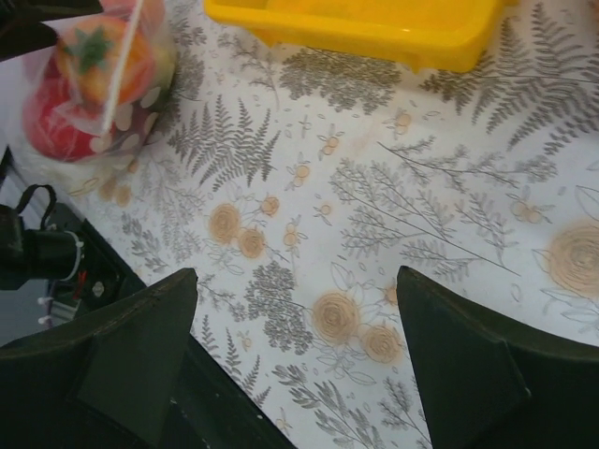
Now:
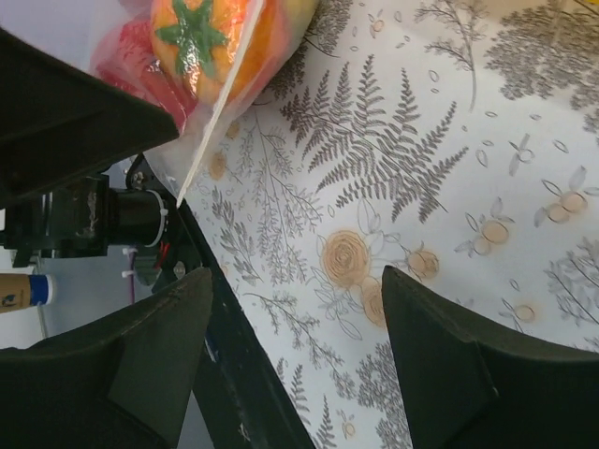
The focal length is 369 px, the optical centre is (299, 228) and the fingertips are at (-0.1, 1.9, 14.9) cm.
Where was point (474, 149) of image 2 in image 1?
[283, 130]
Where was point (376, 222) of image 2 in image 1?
[239, 191]
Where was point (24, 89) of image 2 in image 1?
out of view
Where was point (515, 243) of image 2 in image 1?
[313, 174]
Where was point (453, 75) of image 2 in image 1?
[265, 94]
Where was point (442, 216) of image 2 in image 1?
[274, 173]
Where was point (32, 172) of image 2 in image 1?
out of view
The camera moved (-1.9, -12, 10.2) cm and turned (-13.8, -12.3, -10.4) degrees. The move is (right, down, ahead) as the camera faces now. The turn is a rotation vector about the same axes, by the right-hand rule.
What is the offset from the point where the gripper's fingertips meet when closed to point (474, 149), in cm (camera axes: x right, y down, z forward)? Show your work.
Same point in image 1: (283, 130)
Lens distortion: small
Without the rotation = (283, 130) rotated by (13.8, 12.3, 10.4) degrees = (394, 29)
Disparity in y = 29 − 149 = -120 px
Pixels from centre = 29 − 228 = -199 px
Depth = (focal length × move down − pixels from centre × move ahead) / disparity = (369 × (-12) − (-199) × 10.2) / (-120) = (-4428 − (-2029.8)) / (-120) = -2398.2 / (-120) = 20.0 cm
Right of the camera = (x − centre x) × depth / focal length = (474 − 299) × 20.0 / 369 = 9.5 cm
Down from the camera = (y − centre y) × depth / focal length = (149 − 228) × 20.0 / 369 = -4.3 cm
Offset = (right, down, depth) − fingertips = (9.5, -4.3, 20.0) − (-0.1, 1.9, 14.9) = (9.6, -6.2, 5.1) cm
Between the fingers? no
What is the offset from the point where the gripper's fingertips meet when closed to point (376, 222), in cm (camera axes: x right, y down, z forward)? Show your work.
Same point in image 1: (239, 191)
Lens distortion: small
Without the rotation = (239, 191) rotated by (13.8, 12.3, 10.4) degrees = (334, 95)
Disparity in y = 95 − 222 = -127 px
Pixels from centre = 95 − 228 = -133 px
Depth = (focal length × move down − pixels from centre × move ahead) / disparity = (369 × (-12) − (-133) × 10.2) / (-127) = (-4428 − (-1356.6)) / (-127) = -3071.4 / (-127) = 24.2 cm
Right of the camera = (x − centre x) × depth / focal length = (376 − 299) × 24.2 / 369 = 5.0 cm
Down from the camera = (y − centre y) × depth / focal length = (222 − 228) × 24.2 / 369 = -0.4 cm
Offset = (right, down, depth) − fingertips = (5.0, -0.4, 24.2) − (-0.1, 1.9, 14.9) = (5.1, -2.3, 9.3) cm
Between the fingers? no
